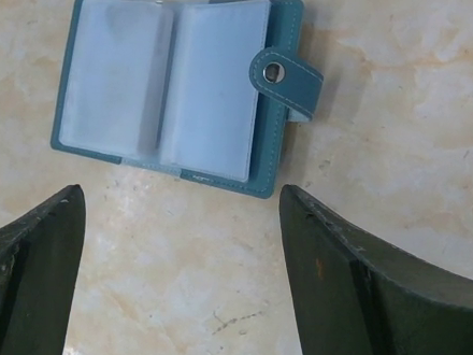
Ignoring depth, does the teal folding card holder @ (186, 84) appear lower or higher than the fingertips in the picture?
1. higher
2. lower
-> 1
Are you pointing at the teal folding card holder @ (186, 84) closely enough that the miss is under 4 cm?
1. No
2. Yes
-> 1
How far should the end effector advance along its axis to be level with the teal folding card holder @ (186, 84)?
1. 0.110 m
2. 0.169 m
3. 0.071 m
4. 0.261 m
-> 1
